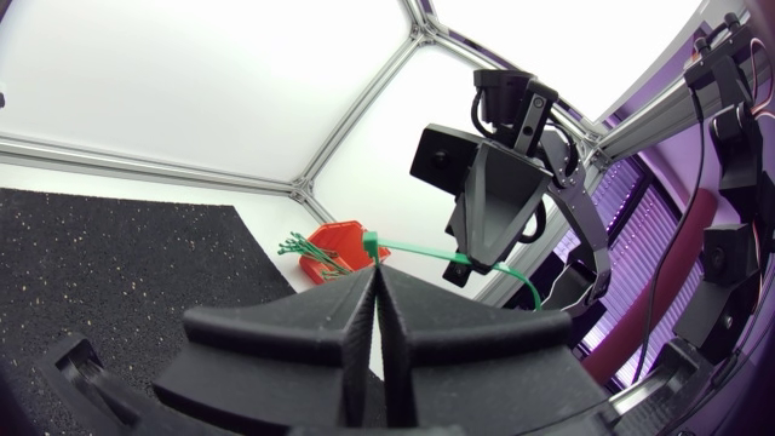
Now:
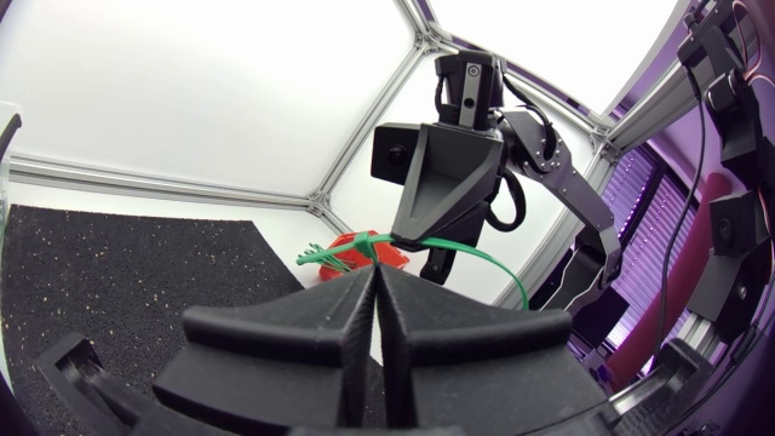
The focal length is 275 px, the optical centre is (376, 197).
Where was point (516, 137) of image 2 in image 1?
moved
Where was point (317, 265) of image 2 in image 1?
[298, 255]
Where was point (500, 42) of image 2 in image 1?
[498, 41]
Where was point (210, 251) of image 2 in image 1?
[189, 237]
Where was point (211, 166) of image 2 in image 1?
[194, 148]
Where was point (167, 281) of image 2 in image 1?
[145, 268]
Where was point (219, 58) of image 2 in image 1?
[210, 37]
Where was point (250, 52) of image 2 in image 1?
[241, 32]
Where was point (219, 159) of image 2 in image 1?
[203, 141]
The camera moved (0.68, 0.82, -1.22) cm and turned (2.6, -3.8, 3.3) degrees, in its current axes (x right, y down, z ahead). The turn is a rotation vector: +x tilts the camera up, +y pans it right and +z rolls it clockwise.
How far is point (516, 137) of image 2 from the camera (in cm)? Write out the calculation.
Match in image 1: it moved, so can't triangulate
Depth by eye ≈ 22.7 cm
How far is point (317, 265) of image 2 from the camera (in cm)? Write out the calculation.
Match in image 1: (298, 255)
Lens distortion: small
With the camera's turn undone = (298, 255) rotated by (-2.6, 3.8, -3.3) degrees = (320, 271)
Shift in y = 271 - 265 = 6 px, too small to triangulate
Depth by eye ≈ 69.1 cm
